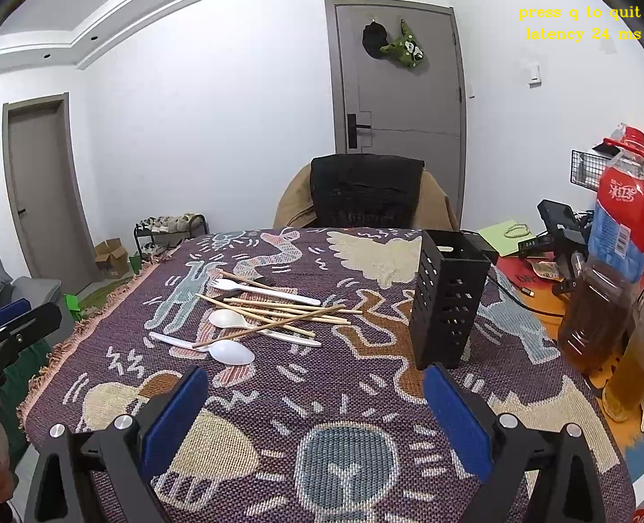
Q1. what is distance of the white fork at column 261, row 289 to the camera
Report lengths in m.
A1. about 0.38 metres

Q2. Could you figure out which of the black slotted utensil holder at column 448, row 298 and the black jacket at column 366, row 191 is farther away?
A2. the black jacket

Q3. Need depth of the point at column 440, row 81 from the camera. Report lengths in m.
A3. about 1.37 metres

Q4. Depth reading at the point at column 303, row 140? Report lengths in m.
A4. about 1.66 metres

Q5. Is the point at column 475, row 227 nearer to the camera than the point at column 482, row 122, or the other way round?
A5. the point at column 482, row 122

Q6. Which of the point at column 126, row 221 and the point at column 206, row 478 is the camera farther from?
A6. the point at column 126, row 221

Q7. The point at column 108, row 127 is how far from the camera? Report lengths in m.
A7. about 1.61 metres

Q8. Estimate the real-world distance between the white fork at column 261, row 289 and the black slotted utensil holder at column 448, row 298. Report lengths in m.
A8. about 0.26 metres

